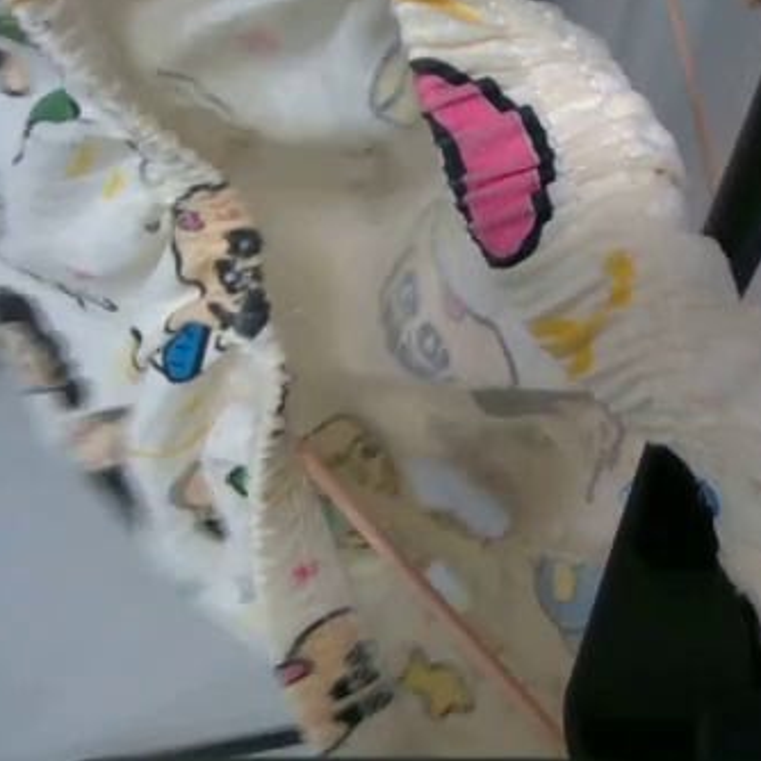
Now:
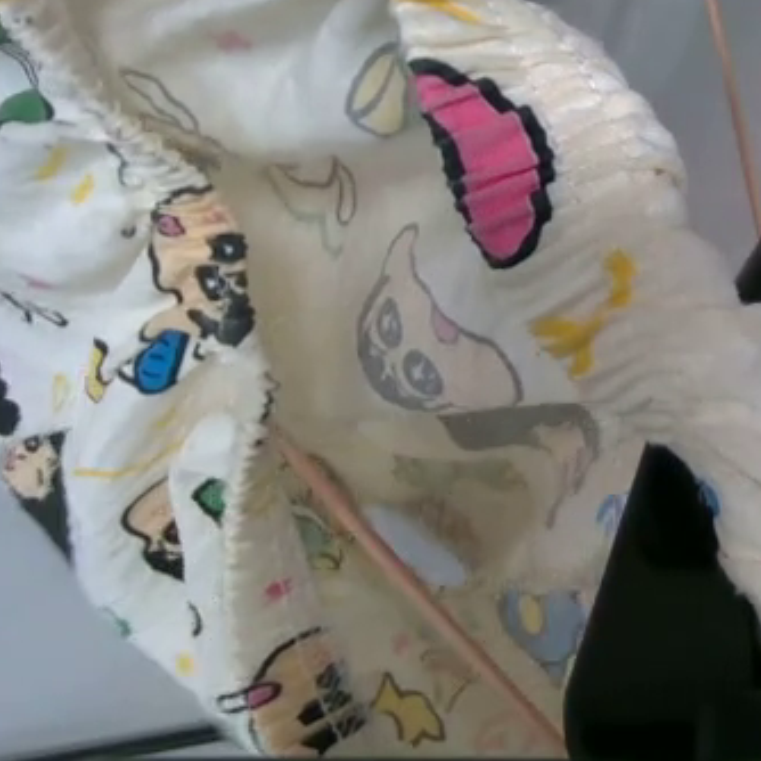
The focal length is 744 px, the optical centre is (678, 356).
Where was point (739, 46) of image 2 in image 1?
[744, 65]
